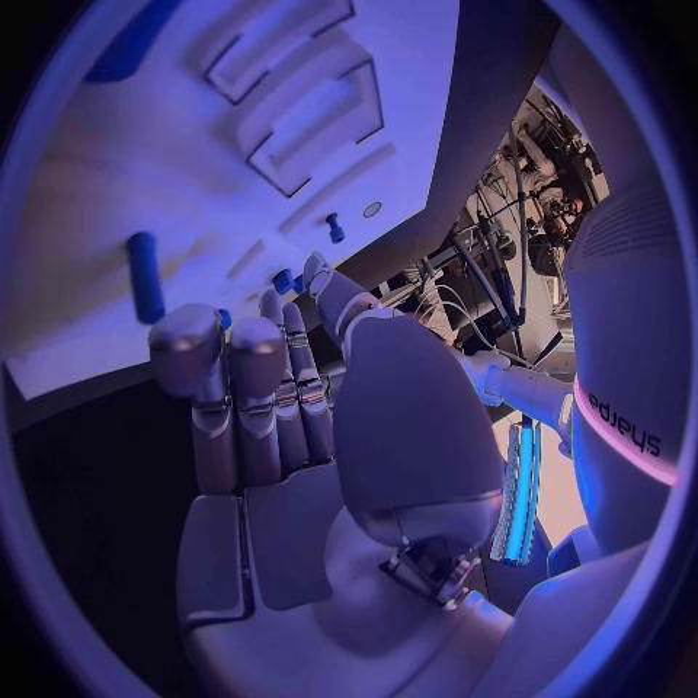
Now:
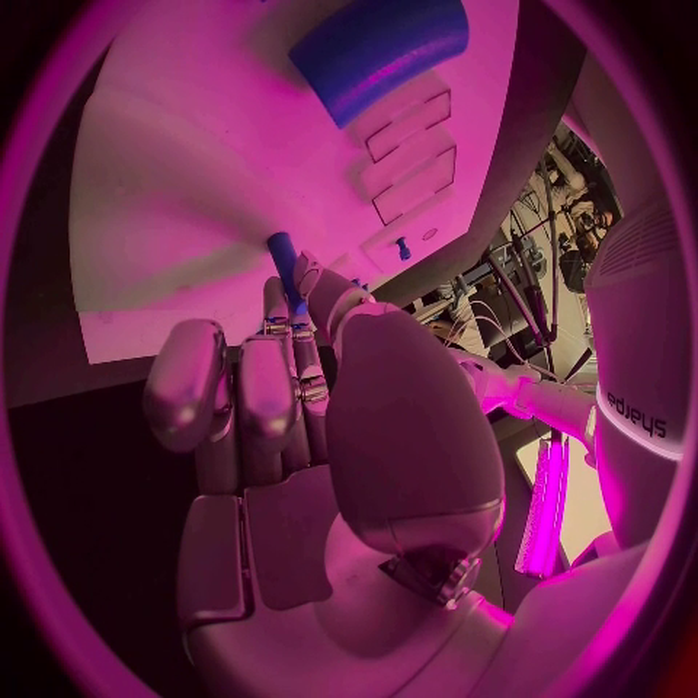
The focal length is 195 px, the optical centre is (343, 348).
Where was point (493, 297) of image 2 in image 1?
[459, 280]
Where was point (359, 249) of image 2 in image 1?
[278, 233]
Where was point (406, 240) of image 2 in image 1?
[338, 218]
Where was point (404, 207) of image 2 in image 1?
[312, 170]
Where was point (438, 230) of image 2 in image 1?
[383, 204]
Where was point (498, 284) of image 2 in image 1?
[464, 267]
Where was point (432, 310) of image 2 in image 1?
[399, 294]
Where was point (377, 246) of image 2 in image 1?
[300, 227]
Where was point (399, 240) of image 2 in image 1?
[328, 218]
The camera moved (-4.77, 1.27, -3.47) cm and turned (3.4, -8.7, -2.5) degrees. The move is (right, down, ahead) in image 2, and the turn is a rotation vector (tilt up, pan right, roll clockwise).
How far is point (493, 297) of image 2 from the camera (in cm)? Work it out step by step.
Same point in image 1: (459, 280)
Lens distortion: too large to triangulate
Depth ≈ 129.6 cm
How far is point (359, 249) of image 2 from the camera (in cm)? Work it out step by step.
Same point in image 1: (278, 233)
Lens distortion: too large to triangulate
Depth ≈ 20.3 cm
